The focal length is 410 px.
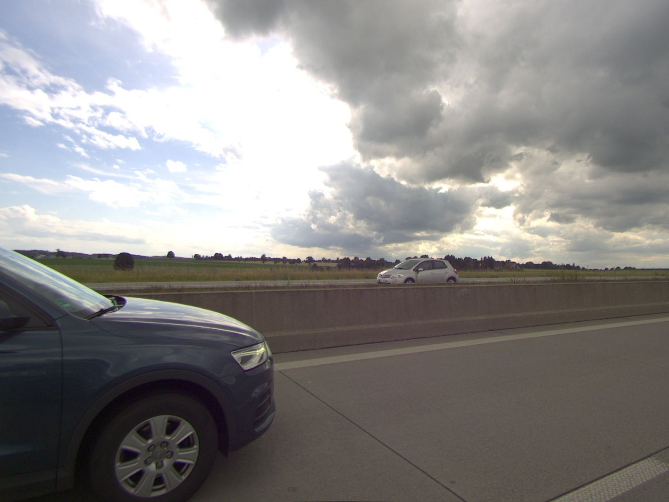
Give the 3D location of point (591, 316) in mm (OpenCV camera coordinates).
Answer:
(6669, 1582, 10156)

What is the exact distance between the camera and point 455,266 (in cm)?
1990

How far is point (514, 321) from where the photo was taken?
348 inches

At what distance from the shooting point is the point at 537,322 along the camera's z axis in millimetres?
9034

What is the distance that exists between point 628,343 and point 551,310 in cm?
249

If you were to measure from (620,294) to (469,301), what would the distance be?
19.5 ft

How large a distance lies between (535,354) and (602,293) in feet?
20.4

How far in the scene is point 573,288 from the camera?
10.2 metres

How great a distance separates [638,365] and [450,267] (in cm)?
1447

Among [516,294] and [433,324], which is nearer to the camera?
[433,324]

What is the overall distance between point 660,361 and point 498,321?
10.1ft

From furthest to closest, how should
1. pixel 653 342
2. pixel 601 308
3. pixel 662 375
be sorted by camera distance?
pixel 601 308 > pixel 653 342 > pixel 662 375

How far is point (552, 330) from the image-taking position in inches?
320

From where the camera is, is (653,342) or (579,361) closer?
(579,361)

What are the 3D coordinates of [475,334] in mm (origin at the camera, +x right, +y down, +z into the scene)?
(2777, 1522, 7703)

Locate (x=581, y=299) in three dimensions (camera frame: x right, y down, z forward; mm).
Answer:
(6432, 1192, 10223)

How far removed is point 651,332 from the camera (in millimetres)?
8063

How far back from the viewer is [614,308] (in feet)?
35.5

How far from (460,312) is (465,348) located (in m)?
1.78

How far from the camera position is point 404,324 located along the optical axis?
24.3 ft

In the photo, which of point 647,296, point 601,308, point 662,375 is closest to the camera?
point 662,375

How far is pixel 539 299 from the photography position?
31.0ft

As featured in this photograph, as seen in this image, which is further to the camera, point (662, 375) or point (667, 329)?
point (667, 329)
